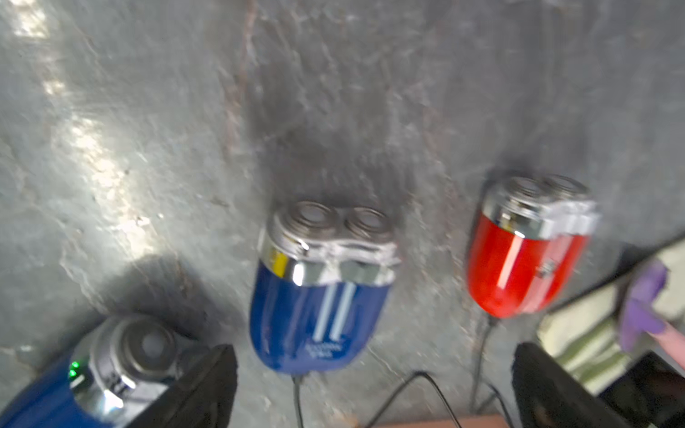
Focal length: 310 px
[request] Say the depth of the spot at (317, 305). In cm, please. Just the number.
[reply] 11.4
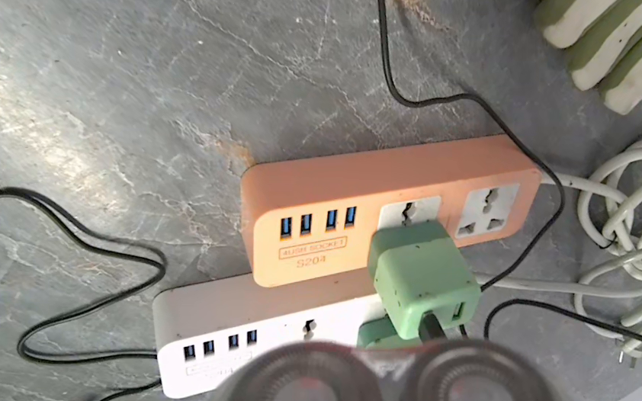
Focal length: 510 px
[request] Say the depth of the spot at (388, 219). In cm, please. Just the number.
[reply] 25.5
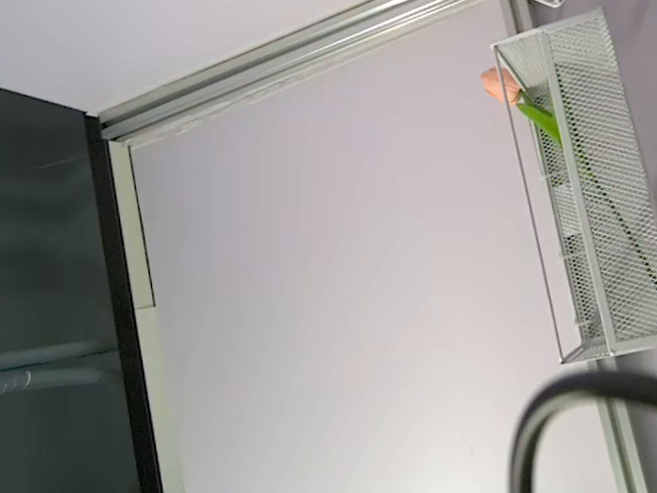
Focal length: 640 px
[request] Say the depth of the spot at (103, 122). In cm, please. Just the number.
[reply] 96.3
